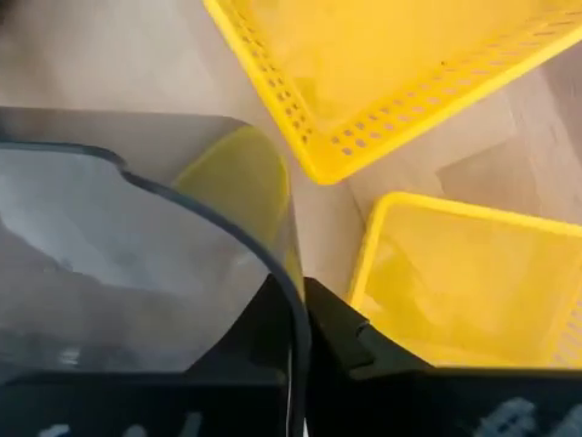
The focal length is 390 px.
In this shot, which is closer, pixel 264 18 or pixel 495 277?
pixel 264 18

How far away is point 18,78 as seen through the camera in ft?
0.698

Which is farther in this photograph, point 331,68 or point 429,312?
point 429,312

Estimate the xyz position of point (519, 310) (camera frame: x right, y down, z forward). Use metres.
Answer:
(0.140, 0.056, 0.254)

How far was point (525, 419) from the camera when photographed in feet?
0.120

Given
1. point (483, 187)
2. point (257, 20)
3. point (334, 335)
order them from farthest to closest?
point (483, 187), point (257, 20), point (334, 335)

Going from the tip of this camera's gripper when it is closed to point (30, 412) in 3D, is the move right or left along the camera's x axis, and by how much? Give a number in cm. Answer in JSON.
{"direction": "left", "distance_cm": 2.3}

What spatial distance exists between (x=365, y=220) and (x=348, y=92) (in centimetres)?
7.4

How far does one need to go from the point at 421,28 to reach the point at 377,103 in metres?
0.043

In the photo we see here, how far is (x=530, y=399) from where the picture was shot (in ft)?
0.118

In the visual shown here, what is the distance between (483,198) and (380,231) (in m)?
0.063

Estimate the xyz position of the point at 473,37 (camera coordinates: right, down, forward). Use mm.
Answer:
(93, -93, 210)

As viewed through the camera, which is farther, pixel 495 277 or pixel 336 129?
pixel 495 277

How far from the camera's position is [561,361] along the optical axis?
256 mm

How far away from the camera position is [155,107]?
0.718 ft

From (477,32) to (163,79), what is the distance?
168 millimetres

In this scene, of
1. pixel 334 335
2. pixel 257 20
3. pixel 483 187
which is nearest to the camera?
pixel 334 335

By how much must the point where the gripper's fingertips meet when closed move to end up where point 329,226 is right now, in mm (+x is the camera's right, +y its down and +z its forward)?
(22, -15, 132)

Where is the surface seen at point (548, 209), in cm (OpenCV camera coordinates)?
(14.8, -0.5, 24.0)

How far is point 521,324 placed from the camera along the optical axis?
0.836 ft

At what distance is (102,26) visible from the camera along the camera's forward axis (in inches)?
8.13

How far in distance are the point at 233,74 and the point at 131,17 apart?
0.063 meters

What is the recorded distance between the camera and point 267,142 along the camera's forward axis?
22.0 centimetres

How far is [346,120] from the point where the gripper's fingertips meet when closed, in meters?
0.135

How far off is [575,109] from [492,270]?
0.097m

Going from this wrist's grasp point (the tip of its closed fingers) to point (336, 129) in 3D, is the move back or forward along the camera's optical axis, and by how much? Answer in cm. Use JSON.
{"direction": "forward", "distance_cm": 10.7}

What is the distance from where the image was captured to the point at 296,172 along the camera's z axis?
23.1 cm
